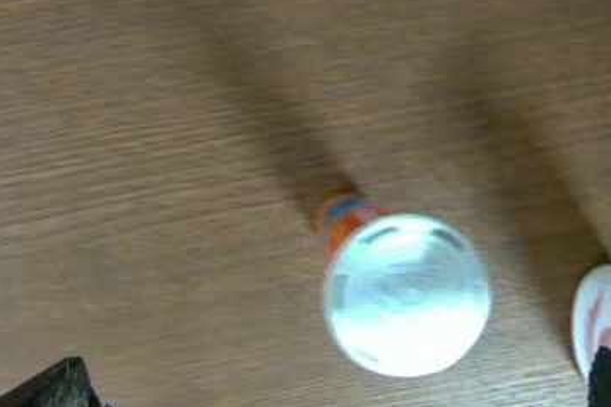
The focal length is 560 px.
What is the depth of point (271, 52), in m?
0.24
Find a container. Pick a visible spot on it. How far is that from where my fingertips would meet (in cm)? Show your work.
Where the fingertips would meet: pixel (317, 390), depth ≈ 9.5 cm
Container: pixel (404, 281), depth ≈ 11.4 cm
Ahead = object depth - fingertip depth = 11.4 - 9.5 = 1.9 cm
Right of the fingertips ≈ 1.8 cm
Down from the fingertips ≈ -1.5 cm
Straight-line distance = sqrt(ahead^2 + right^2 + down^2) = sqrt(1.9^2 + 1.8^2 + (-1.5)^2) = 3.0 cm
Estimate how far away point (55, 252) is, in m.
0.24
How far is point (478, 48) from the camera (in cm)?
24.8
